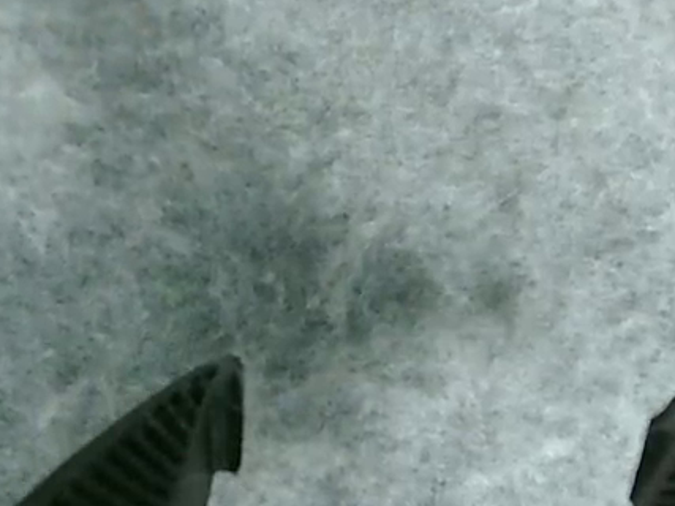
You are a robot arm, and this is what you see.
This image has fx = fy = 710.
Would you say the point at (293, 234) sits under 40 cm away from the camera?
Yes
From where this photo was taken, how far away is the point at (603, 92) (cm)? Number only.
18.6
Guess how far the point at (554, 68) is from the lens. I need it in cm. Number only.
18.5
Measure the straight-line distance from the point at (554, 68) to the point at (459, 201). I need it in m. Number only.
0.046
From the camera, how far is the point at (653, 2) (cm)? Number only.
19.6
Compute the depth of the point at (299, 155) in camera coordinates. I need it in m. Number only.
0.166
